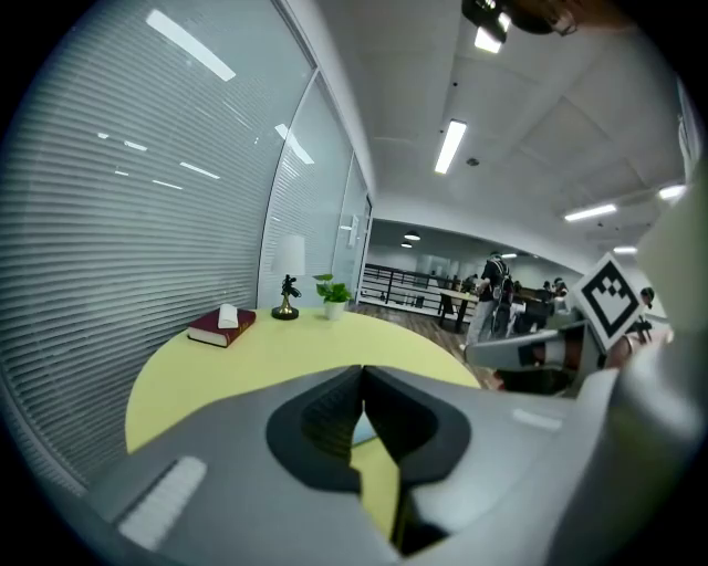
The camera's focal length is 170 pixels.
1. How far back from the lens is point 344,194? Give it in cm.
Around 183.3 cm
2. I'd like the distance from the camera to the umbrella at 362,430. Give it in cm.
Around 23.2 cm
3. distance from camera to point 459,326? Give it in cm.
Around 298.2 cm
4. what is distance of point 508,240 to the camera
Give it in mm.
Around 3104 mm
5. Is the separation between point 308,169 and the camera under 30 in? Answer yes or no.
No
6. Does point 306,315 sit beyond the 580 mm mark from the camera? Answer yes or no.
Yes
